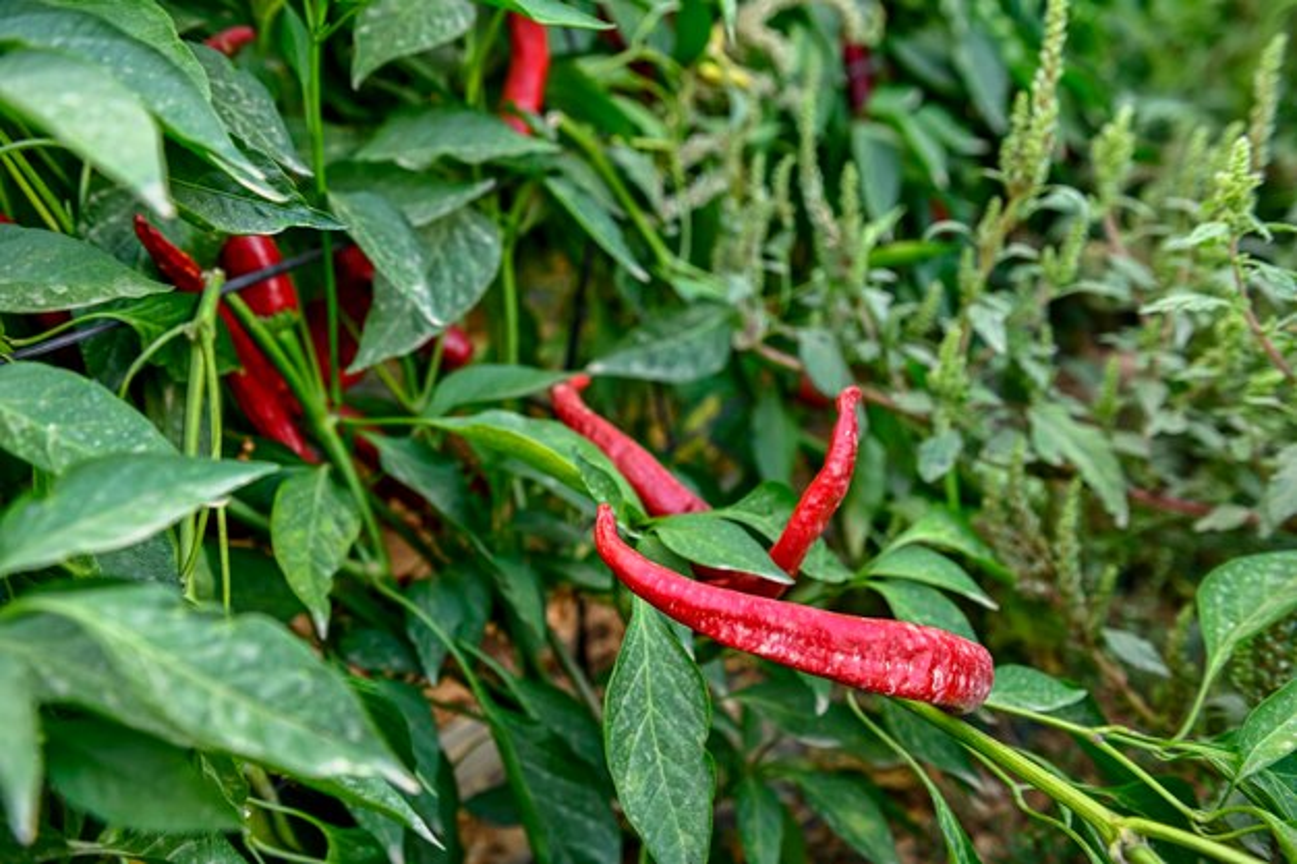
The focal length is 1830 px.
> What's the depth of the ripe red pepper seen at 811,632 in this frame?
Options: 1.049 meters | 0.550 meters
0.550 meters
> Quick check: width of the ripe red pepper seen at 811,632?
0.017 meters
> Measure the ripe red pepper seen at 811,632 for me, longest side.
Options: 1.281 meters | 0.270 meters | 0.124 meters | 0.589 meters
0.124 meters
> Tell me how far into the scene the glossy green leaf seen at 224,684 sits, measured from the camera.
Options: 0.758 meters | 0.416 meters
0.416 meters
